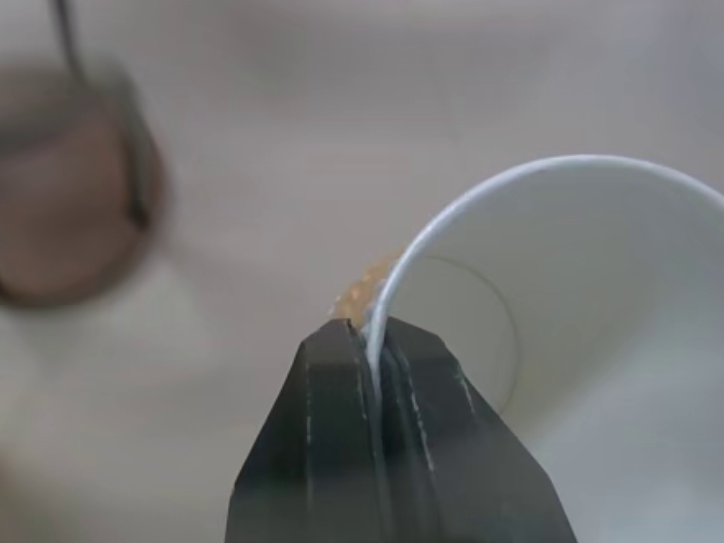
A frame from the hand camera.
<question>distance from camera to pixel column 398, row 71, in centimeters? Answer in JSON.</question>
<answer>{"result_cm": 34.6}</answer>
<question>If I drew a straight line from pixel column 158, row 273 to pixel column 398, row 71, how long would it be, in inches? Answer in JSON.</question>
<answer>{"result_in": 6.6}</answer>
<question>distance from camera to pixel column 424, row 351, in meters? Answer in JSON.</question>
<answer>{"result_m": 0.078}</answer>
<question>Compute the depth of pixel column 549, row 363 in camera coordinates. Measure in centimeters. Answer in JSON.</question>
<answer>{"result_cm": 14.6}</answer>
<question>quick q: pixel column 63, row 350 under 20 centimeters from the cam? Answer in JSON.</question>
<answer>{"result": false}</answer>
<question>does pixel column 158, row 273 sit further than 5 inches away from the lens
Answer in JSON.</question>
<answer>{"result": true}</answer>
